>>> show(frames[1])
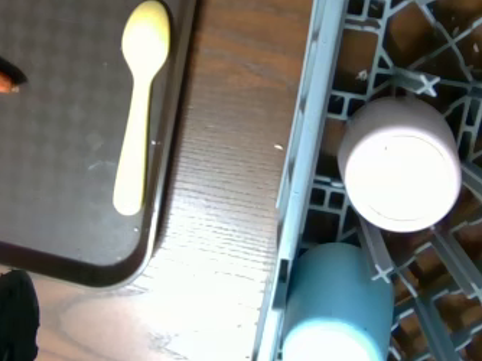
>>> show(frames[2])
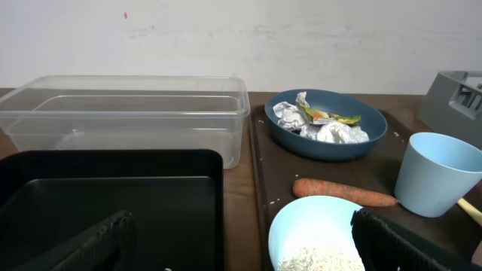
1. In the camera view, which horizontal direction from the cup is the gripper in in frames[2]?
left
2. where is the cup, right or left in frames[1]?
right
